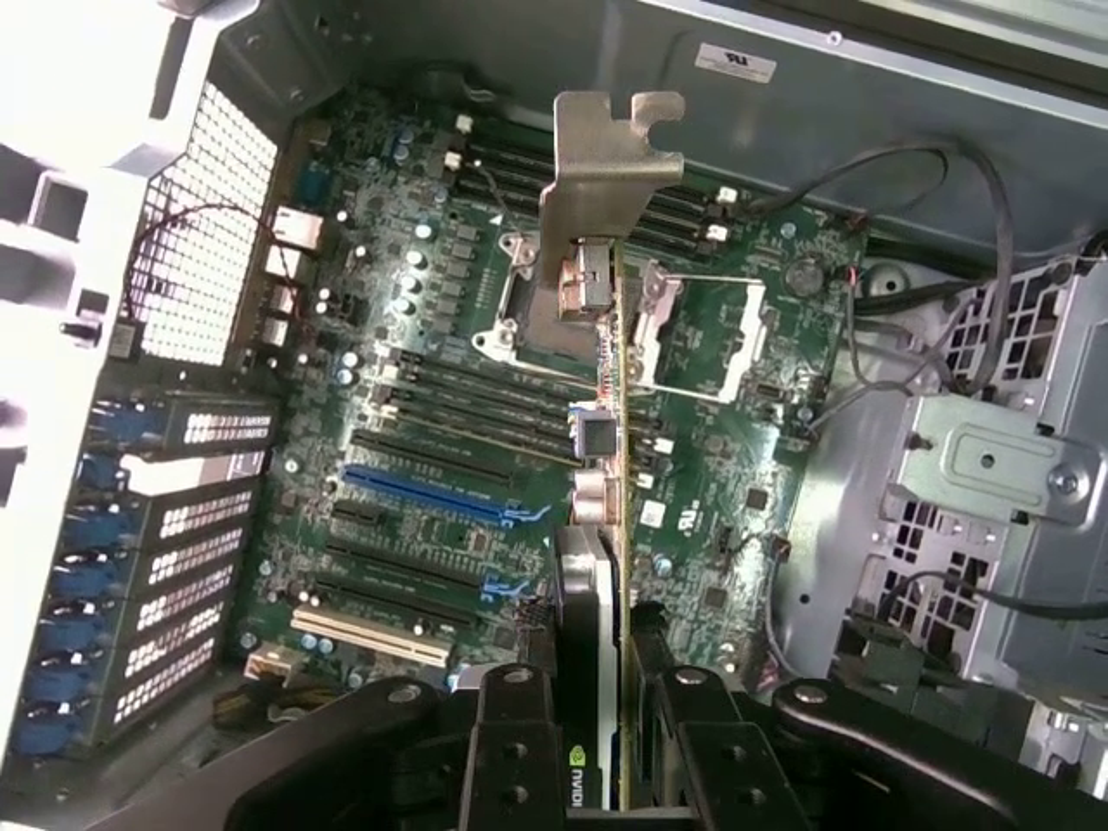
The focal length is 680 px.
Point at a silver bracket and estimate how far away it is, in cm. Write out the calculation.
Location: (979, 459)
Endpoints: (986, 519), (1011, 410)
Apparent size = sqrt((1011 - 986)^2 + (519 - 410)^2) = 112 px
True size: about 4.8 cm
Distance = focal length * true size / apparent size = 680 * 4.8 / 112 = 29.1 cm
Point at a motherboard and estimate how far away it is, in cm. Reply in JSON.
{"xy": [437, 440], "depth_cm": 37.1}
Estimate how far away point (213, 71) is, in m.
0.252
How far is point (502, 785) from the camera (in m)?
0.077
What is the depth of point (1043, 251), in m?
0.357
